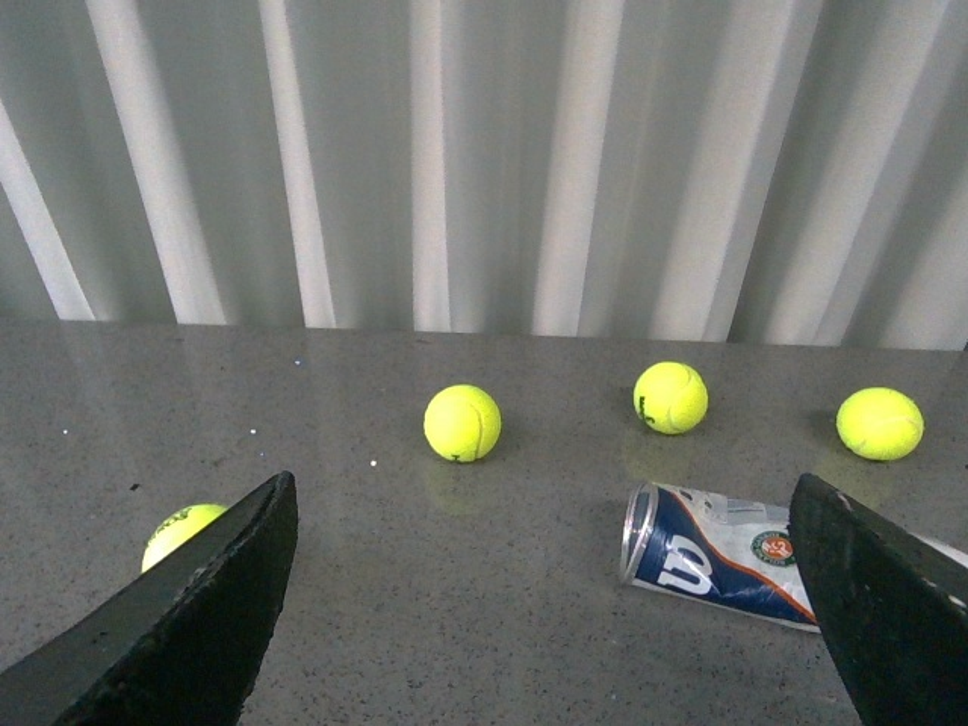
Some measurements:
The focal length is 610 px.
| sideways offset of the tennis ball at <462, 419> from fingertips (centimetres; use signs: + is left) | 2.6 |
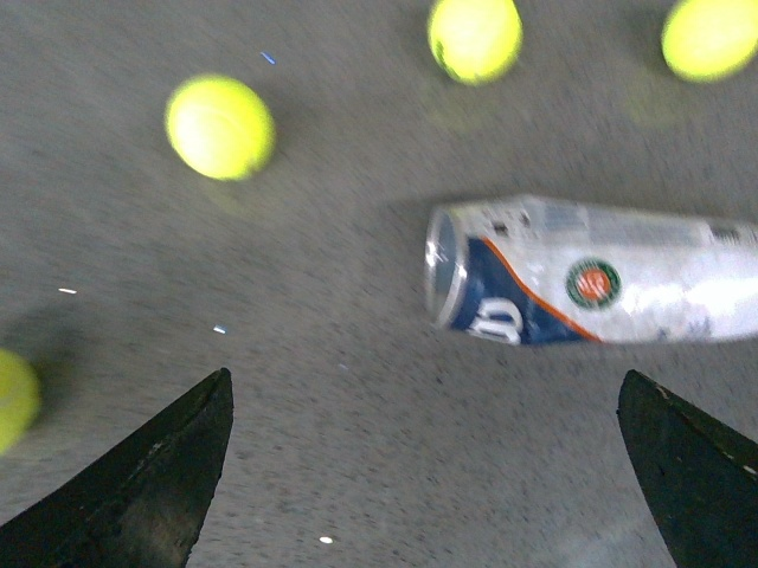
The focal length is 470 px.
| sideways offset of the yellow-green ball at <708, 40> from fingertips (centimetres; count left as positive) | -21.3 |
